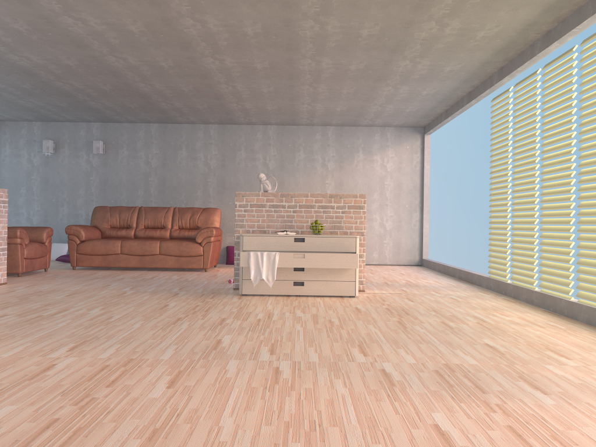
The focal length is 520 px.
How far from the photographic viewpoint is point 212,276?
6867 mm

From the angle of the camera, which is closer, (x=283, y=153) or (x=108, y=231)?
(x=108, y=231)

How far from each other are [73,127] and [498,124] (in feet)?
23.5

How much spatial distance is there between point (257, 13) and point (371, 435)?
11.7 feet

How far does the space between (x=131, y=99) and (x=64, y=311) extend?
421cm

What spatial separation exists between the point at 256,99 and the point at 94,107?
2.64 metres

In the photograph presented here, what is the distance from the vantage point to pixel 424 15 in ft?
14.0

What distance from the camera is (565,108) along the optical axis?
4328 millimetres

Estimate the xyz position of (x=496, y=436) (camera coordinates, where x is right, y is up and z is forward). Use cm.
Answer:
(69, -74, 179)

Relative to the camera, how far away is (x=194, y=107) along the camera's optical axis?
7901mm

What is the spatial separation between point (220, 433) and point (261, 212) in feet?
12.7

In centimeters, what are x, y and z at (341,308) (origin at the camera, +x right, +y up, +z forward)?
(37, -73, 444)

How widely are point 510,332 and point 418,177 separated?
5889 millimetres

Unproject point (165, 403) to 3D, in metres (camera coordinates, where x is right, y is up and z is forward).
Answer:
(-0.53, -0.72, 2.06)

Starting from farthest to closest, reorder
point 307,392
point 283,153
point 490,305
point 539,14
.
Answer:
point 283,153 → point 490,305 → point 539,14 → point 307,392

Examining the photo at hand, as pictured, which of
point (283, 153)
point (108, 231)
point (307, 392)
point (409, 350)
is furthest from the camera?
point (283, 153)

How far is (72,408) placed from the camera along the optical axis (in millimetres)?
1987

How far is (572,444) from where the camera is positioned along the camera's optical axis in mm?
1729

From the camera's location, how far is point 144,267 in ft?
24.5

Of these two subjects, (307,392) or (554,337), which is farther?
(554,337)

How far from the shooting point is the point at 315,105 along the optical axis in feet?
24.9

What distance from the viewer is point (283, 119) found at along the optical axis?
28.5 ft

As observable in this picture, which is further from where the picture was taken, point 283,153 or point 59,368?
point 283,153
